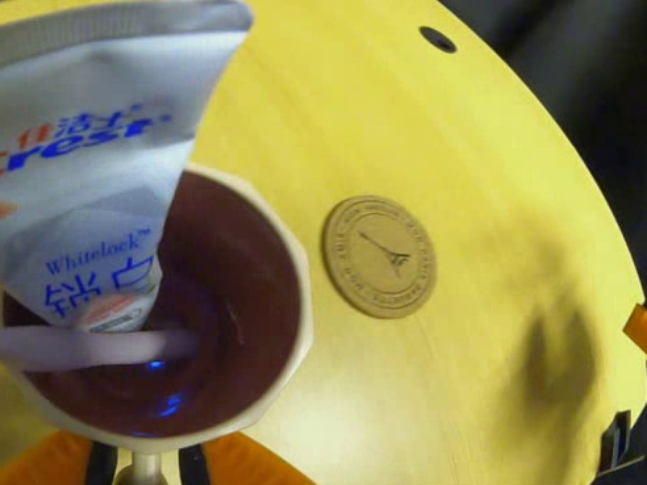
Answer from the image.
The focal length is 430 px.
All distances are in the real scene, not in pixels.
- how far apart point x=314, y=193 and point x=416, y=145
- ~0.124 meters
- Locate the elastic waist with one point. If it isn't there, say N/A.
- N/A
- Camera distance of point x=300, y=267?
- Point x=300, y=267 sits about 0.104 meters away.
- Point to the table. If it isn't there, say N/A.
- x=470, y=405
